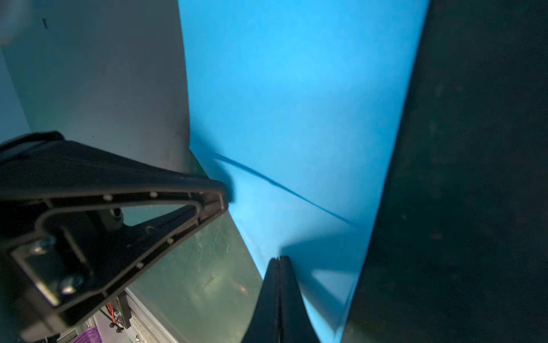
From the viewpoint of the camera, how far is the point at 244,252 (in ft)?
0.37

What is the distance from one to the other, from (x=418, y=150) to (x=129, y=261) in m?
0.12

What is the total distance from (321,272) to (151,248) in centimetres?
7.7

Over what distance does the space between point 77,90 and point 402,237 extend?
0.931ft

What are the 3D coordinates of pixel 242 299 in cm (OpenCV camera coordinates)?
(-2.1, 8.5, 12.5)

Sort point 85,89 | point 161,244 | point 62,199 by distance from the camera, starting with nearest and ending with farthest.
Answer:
point 62,199 < point 161,244 < point 85,89

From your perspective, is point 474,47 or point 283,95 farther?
point 283,95

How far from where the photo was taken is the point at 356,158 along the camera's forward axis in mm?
65

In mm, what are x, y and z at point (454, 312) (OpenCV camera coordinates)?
(57, 45, 61)

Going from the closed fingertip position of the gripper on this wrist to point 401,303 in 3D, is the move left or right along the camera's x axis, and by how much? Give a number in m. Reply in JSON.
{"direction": "right", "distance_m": 0.046}

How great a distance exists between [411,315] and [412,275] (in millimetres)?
16

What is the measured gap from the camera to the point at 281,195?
0.282 feet

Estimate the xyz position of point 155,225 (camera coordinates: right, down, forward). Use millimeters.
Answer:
(-59, 30, 94)

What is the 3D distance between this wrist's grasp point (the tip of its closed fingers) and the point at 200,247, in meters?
0.07

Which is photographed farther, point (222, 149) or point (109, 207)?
point (222, 149)

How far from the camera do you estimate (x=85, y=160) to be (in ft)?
0.26

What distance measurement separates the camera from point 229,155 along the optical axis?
0.10 m

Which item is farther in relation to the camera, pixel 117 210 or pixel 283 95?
pixel 117 210

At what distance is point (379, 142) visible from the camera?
6.0 cm

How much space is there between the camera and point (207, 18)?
8.1 centimetres

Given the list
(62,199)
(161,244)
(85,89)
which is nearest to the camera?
(62,199)

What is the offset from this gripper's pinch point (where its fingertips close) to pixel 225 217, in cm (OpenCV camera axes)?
(-2.8, -1.9, 1.8)

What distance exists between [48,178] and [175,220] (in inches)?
1.80

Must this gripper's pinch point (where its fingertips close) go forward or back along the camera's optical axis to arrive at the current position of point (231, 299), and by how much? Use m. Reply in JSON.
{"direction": "forward", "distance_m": 0.038}

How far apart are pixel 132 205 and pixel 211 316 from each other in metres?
0.13

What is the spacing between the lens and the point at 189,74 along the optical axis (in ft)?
0.32

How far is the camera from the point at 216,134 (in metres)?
0.10
